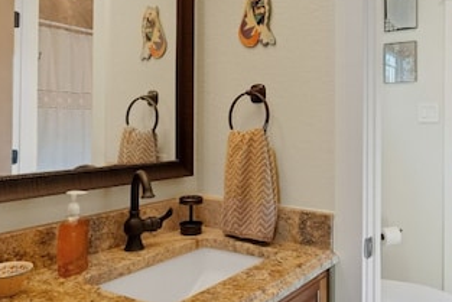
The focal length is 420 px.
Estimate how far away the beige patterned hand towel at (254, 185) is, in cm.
138.5
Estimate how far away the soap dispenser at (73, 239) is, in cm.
105.7
